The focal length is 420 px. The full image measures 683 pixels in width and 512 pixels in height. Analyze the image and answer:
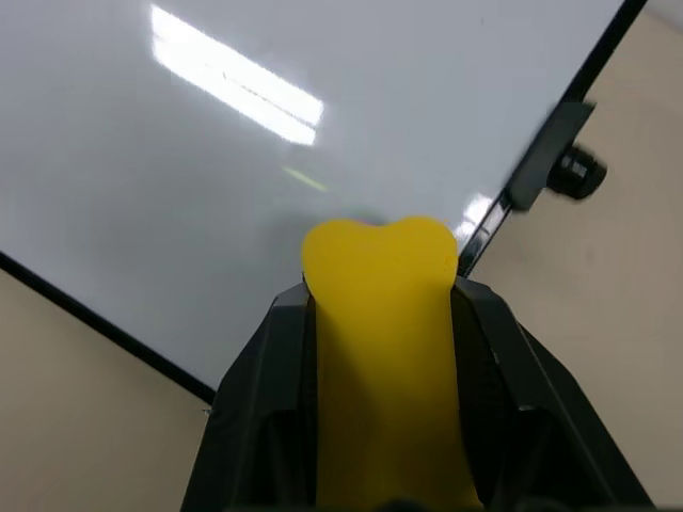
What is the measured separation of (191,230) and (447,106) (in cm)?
8.2

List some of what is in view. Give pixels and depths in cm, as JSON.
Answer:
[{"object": "side knob", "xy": [578, 168], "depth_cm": 12.2}]

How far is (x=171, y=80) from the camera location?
122 millimetres

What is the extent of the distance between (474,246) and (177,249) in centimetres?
8.6

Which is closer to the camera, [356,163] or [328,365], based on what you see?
[328,365]

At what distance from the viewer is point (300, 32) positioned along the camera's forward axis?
0.398ft

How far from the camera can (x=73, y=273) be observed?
122 mm

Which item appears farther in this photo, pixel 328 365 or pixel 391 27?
pixel 391 27

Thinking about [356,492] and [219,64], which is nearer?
[356,492]

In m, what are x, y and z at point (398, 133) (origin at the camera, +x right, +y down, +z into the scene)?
(0.018, -0.035, 0.121)

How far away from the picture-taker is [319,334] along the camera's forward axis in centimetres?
8.4

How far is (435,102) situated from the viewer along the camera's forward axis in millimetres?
120

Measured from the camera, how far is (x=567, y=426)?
0.196ft

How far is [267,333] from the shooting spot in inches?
2.85

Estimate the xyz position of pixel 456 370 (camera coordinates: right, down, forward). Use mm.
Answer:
(23, 22, 82)

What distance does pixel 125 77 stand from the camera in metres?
0.123

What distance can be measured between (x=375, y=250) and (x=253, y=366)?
0.120ft

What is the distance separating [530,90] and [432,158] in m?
0.033
